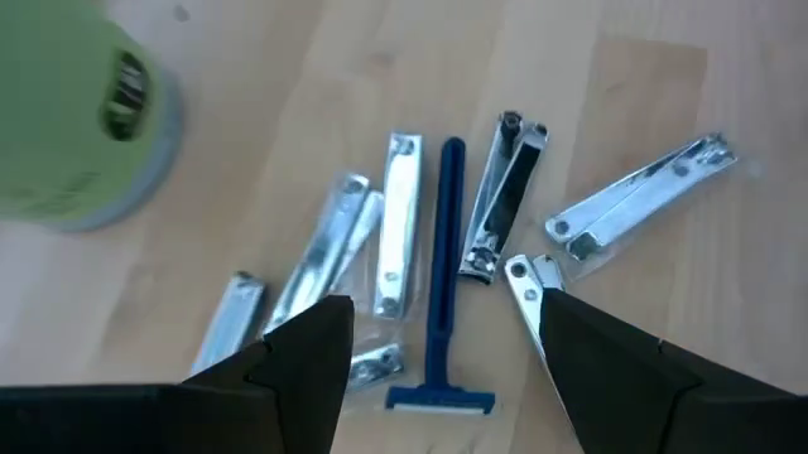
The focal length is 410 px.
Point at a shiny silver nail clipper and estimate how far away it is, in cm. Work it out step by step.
Position in the image: (520, 134)
Edge pixels: (478, 190), (519, 204)
Span in pixels = sqrt((519 - 478)^2 + (204 - 190)^2) = 43 px
Physical span ≈ 1.8 cm
Depth = focal length * physical span / span in pixels = 410 * 1.8 / 43 = 17.2 cm
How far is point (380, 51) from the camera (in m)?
0.207
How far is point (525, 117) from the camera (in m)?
0.186
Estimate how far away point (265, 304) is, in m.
0.183
